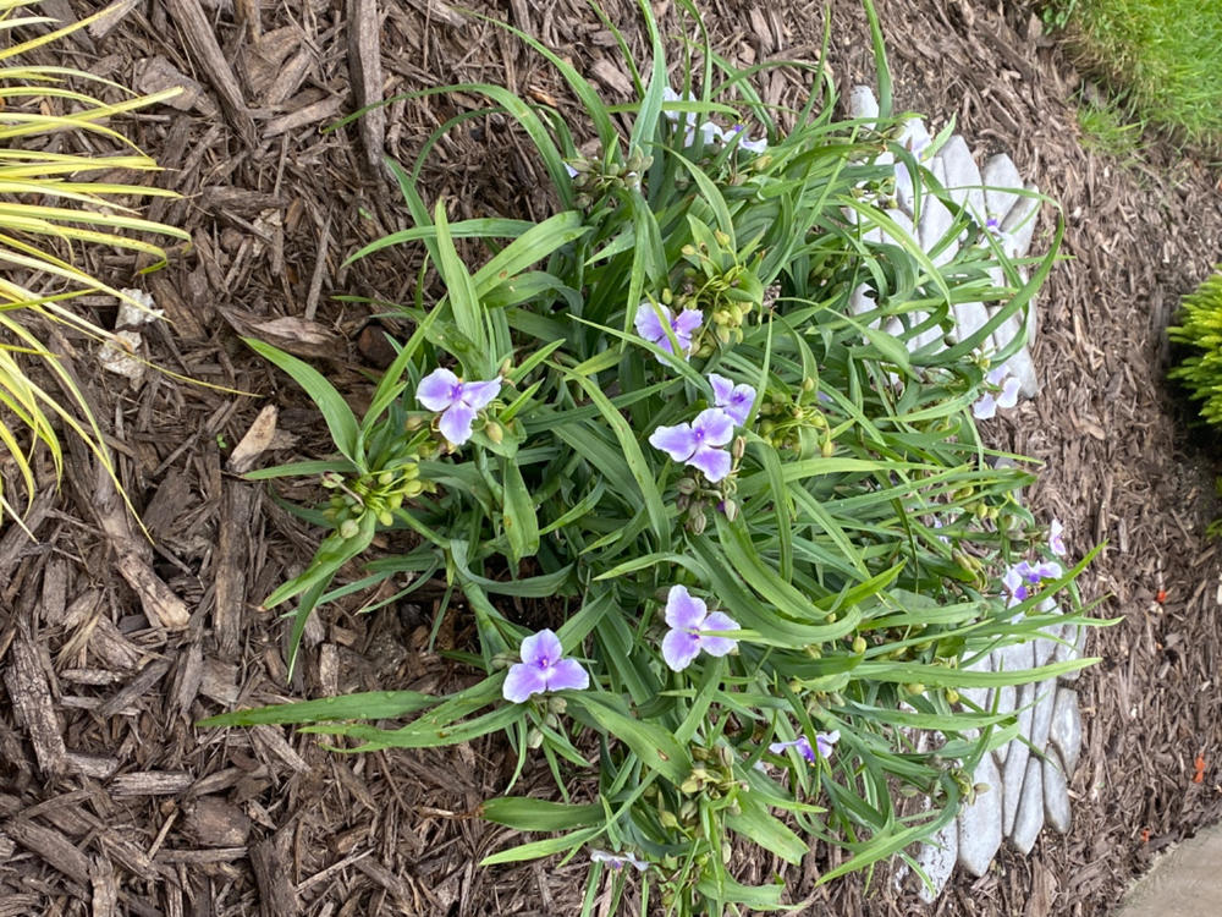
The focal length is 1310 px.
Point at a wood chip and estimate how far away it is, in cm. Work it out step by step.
Pixel: (232, 567)
Edge pixels: (225, 658), (237, 482)
Apparent size = √((237 − 225)² + (658 − 482)²) = 176 px
True size ≈ 10.3 cm
Depth = focal length × true size ÷ apparent size = 1310 × 10.3 ÷ 176 = 76.7 cm
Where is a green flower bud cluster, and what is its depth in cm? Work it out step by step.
Pixel: (372, 495)
Edge pixels: (323, 512), (430, 482)
Apparent size = √((430 − 323)² + (512 − 482)²) = 111 px
True size ≈ 5.5 cm
Depth = focal length × true size ÷ apparent size = 1310 × 5.5 ÷ 111 = 64.9 cm
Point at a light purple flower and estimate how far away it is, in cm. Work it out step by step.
Pixel: (543, 669)
Edge pixels: (505, 680), (576, 660)
Apparent size = √((576 − 505)² + (680 − 660)²) = 74 px
True size ≈ 3.8 cm
Depth = focal length × true size ÷ apparent size = 1310 × 3.8 ÷ 74 = 67.3 cm
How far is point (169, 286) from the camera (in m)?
0.763
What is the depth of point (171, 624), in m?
0.752
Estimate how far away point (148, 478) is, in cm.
75.2
